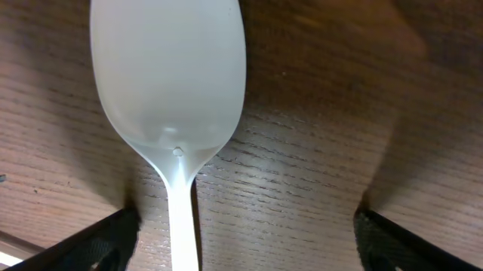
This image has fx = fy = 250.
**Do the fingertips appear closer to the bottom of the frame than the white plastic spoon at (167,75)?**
yes

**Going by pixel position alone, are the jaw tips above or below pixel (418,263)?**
above

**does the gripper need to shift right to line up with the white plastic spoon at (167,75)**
no

